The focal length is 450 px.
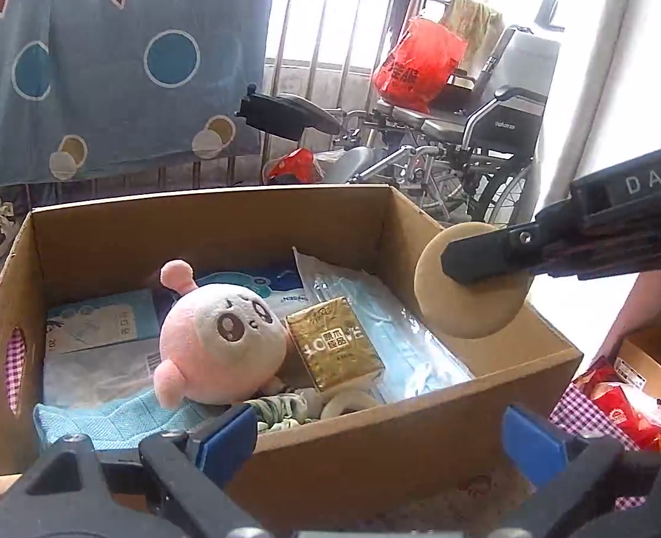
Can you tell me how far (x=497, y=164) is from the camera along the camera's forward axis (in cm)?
130.4

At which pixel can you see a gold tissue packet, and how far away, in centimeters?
[334, 344], 33.4 centimeters

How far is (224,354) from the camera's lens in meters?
0.28

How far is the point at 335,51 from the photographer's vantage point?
70.85 inches

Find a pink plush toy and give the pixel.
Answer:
[217,337]

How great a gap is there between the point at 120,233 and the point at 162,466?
13.65 inches

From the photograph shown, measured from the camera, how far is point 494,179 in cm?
131.5

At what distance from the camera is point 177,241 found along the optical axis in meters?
0.40

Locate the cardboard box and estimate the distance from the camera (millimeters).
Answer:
(351, 465), 220 millimeters

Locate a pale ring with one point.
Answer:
(343, 405)

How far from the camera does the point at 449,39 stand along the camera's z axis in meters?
1.33

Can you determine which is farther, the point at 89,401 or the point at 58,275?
the point at 58,275

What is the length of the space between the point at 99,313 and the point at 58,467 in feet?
1.14

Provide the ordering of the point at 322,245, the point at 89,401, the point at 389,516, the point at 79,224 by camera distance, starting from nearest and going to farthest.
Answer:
1. the point at 389,516
2. the point at 89,401
3. the point at 79,224
4. the point at 322,245

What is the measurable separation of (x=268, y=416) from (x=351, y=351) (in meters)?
0.09

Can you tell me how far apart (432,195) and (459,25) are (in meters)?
1.09

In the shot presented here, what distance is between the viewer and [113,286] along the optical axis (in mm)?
397

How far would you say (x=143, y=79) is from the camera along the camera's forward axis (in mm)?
1440

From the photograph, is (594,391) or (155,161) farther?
(155,161)

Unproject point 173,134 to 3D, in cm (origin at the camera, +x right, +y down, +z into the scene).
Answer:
(-62.0, -52.7, 160.9)

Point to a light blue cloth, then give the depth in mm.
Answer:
[101, 418], 257 mm

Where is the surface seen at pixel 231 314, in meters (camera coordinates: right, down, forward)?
(-0.067, 0.030, 0.294)
